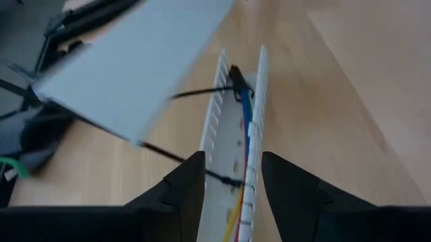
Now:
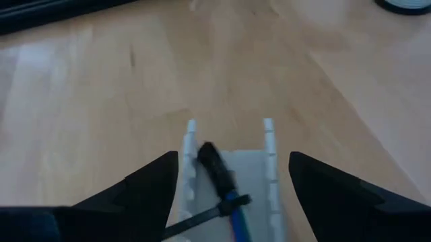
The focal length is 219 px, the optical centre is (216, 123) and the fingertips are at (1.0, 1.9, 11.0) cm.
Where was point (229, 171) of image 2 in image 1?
[244, 79]
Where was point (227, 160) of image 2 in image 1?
[244, 75]
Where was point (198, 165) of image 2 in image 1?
[227, 78]
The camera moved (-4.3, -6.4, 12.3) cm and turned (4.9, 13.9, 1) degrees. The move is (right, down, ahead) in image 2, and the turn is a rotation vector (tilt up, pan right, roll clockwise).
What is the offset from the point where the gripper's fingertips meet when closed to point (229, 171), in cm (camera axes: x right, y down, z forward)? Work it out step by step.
In image 1: (244, 79)
Lens distortion: small
With the camera's turn undone = (244, 79) rotated by (-4.9, -13.9, -1) degrees = (190, 98)
Disparity in y = 98 - 171 = -73 px
Pixels from centre = 98 - 123 = -25 px
Depth = (focal length * move down - pixels from centre * move ahead) / disparity = (219 * (-6.4) - (-25) * 12.3) / (-73) = (-1401.6 - (-307.5)) / (-73) = -1094.1 / (-73) = 15.0 cm
Right of the camera = (x - centre x) * depth / focal length = (229 - 216) * 15.0 / 219 = 0.9 cm
Down from the camera = (y - centre y) * depth / focal length = (171 - 123) * 15.0 / 219 = 3.3 cm
Offset = (right, down, depth) - fingertips = (0.9, 3.3, 15.0) - (1.0, 1.9, 11.0) = (-0.1, 1.4, 4.0) cm
Is that point where the fingertips would close? no
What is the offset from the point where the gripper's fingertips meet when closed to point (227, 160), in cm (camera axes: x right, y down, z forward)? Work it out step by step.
In image 1: (244, 75)
Lens distortion: small
With the camera's turn undone = (244, 75) rotated by (-4.9, -13.9, -1) degrees = (190, 94)
Disparity in y = 94 - 160 = -66 px
Pixels from centre = 94 - 123 = -29 px
Depth = (focal length * move down - pixels from centre * move ahead) / disparity = (219 * (-6.4) - (-29) * 12.3) / (-66) = (-1401.6 - (-356.7)) / (-66) = -1044.9 / (-66) = 15.8 cm
Right of the camera = (x - centre x) * depth / focal length = (227 - 216) * 15.8 / 219 = 0.8 cm
Down from the camera = (y - centre y) * depth / focal length = (160 - 123) * 15.8 / 219 = 2.7 cm
Offset = (right, down, depth) - fingertips = (0.8, 2.7, 15.8) - (1.0, 1.9, 11.0) = (-0.2, 0.8, 4.8) cm
Is that point where the fingertips would close? no
